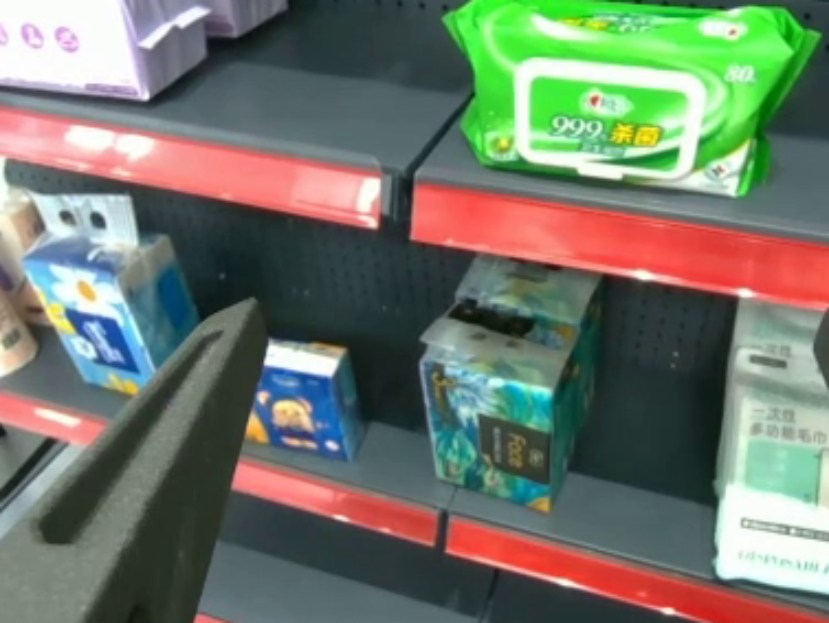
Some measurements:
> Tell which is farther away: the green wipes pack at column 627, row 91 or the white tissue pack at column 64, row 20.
white tissue pack
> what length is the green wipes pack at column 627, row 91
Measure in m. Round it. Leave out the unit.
0.18
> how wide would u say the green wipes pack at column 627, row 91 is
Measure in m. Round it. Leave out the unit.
0.10
